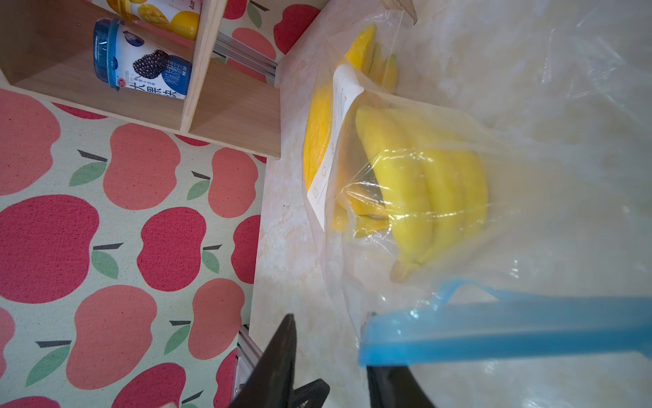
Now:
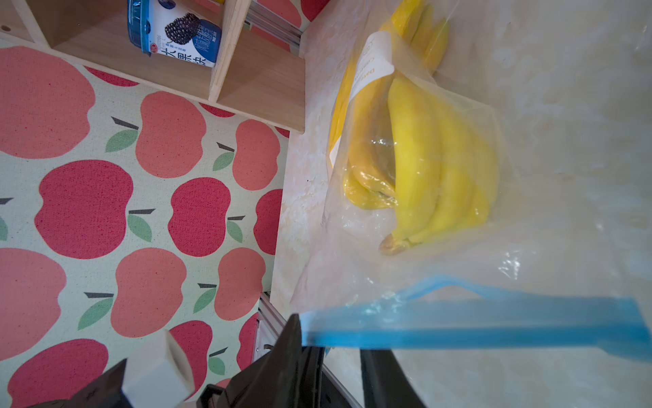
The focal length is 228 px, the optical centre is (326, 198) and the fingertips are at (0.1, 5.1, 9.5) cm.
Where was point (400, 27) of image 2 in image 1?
[357, 60]
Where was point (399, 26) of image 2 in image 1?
[356, 59]
